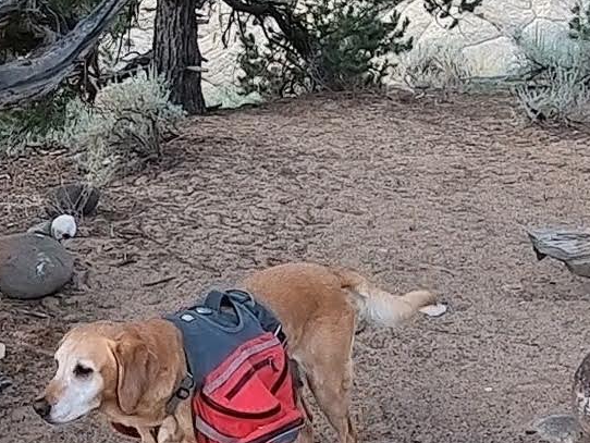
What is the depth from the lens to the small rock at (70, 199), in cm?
860.2
